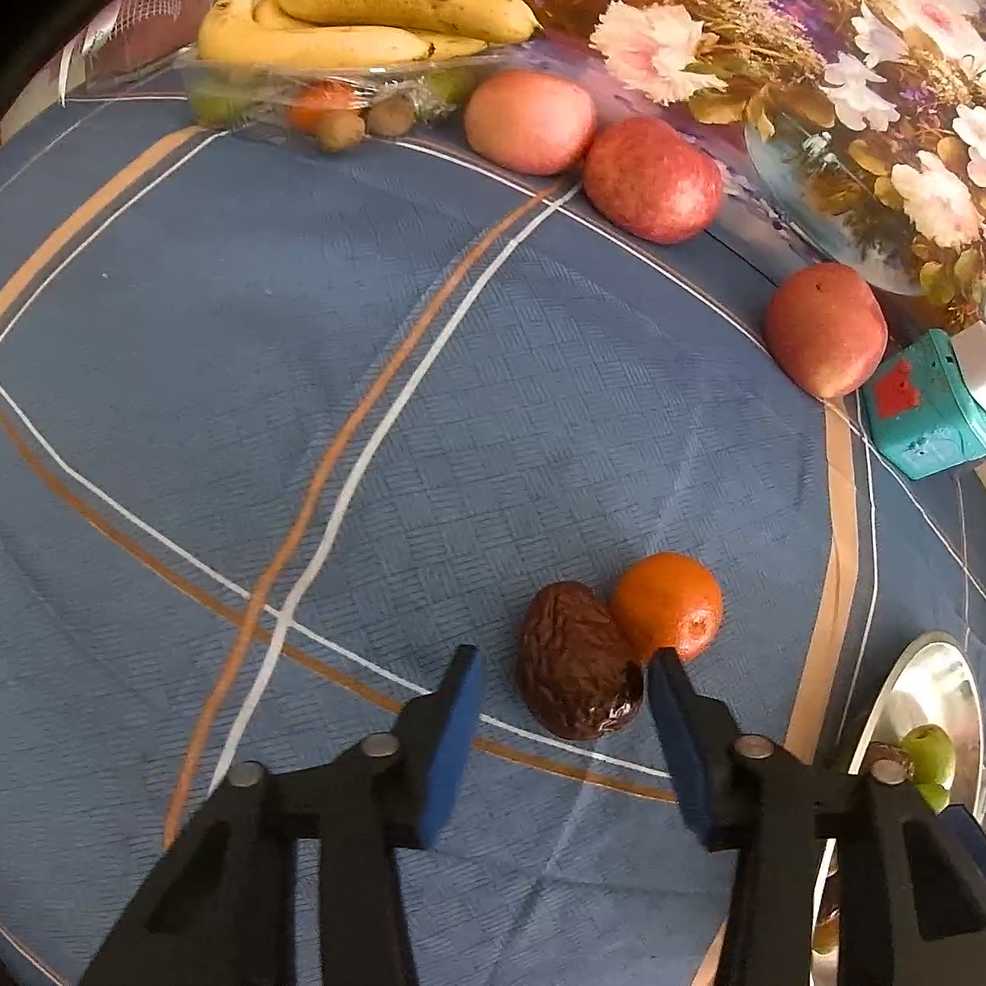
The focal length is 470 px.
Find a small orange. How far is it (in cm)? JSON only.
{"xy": [668, 617], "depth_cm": 12.9}
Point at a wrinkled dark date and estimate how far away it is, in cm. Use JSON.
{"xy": [577, 671], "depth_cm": 11.6}
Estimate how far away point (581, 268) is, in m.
0.186
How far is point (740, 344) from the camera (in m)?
0.218
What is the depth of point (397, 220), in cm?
15.6
